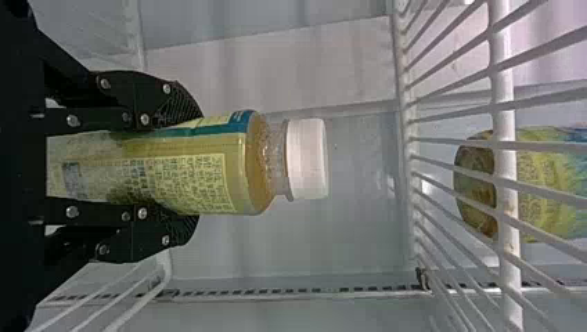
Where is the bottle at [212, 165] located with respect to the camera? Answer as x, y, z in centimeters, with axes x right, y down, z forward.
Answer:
(-3.8, 0.0, 13.4)
